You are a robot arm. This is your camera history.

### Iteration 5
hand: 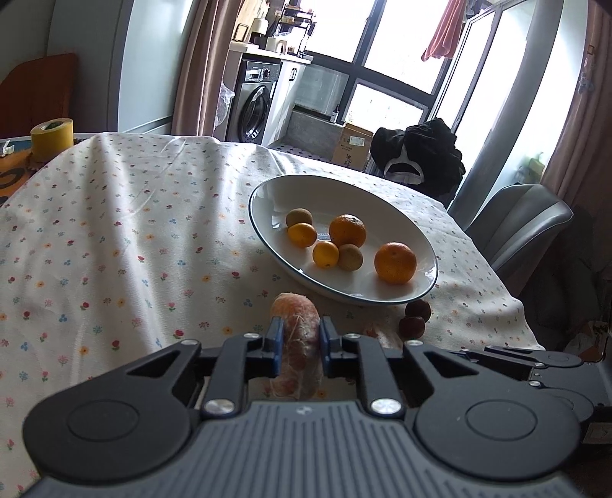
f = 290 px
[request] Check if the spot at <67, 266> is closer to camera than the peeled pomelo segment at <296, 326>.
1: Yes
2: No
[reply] 2: No
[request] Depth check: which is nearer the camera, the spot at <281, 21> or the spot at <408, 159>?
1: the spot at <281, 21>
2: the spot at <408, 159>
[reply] 2: the spot at <408, 159>
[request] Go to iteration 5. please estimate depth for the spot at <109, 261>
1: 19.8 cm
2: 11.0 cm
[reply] 1: 19.8 cm

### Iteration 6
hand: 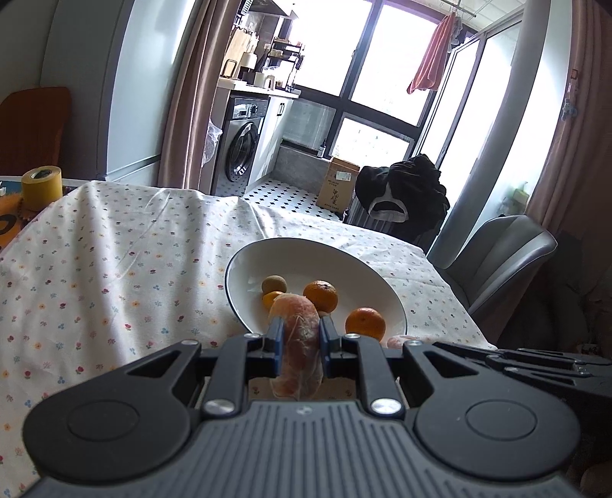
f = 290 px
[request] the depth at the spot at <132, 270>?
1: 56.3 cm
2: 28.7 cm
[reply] 2: 28.7 cm
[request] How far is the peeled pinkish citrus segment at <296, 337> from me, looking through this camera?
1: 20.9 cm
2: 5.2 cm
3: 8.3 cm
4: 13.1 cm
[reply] 4: 13.1 cm

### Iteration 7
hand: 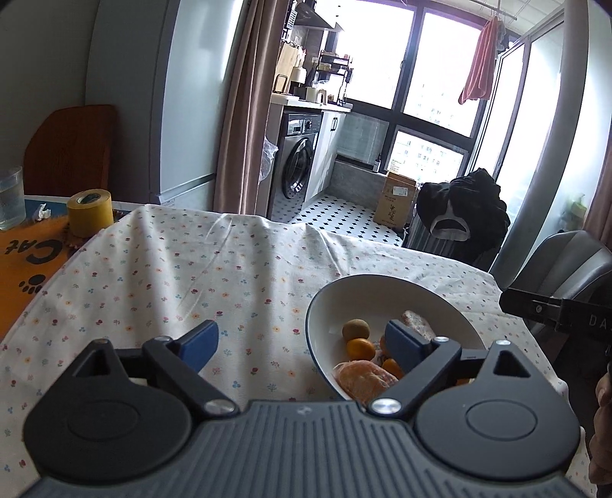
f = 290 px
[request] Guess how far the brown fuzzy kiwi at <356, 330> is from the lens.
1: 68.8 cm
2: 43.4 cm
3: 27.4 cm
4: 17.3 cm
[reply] 3: 27.4 cm
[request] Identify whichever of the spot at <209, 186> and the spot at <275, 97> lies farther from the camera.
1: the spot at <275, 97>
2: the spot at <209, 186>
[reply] 1: the spot at <275, 97>
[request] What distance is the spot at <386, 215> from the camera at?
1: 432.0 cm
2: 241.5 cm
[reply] 2: 241.5 cm

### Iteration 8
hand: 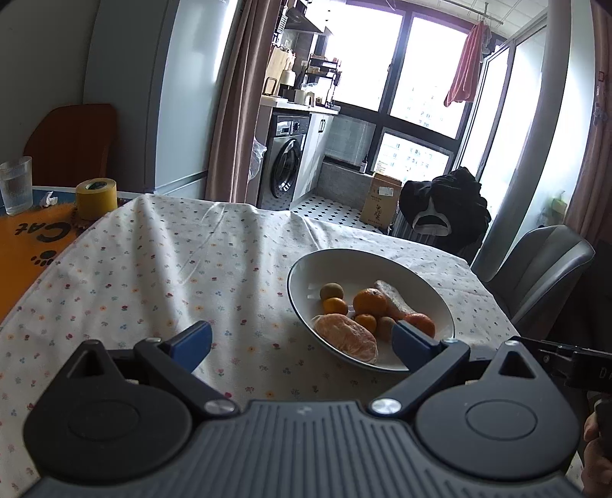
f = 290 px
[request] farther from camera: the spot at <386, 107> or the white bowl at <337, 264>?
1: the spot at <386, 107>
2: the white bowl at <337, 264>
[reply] 1: the spot at <386, 107>
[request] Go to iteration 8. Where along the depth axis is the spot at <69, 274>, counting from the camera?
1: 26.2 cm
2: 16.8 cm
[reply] 1: 26.2 cm
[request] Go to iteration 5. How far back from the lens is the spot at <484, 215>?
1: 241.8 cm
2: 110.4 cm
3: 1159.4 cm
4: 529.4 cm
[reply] 2: 110.4 cm
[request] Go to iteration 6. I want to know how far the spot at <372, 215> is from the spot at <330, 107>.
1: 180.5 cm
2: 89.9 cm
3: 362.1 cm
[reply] 1: 180.5 cm
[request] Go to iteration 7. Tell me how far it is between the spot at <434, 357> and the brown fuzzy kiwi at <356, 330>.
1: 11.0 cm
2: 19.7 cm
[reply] 2: 19.7 cm
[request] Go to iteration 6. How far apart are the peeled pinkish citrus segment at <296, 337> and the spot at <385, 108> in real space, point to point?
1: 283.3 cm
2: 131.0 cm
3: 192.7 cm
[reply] 1: 283.3 cm
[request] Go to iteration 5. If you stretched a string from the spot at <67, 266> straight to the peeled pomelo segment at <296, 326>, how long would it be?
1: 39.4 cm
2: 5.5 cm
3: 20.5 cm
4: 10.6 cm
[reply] 3: 20.5 cm
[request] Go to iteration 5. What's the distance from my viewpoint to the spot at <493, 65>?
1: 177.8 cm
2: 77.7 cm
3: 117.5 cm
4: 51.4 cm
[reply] 3: 117.5 cm
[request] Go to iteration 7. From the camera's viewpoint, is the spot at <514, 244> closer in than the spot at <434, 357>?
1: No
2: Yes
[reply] 1: No
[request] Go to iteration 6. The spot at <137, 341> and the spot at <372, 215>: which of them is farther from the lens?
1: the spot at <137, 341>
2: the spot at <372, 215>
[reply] 2: the spot at <372, 215>
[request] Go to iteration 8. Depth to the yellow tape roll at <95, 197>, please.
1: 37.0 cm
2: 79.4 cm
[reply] 1: 37.0 cm
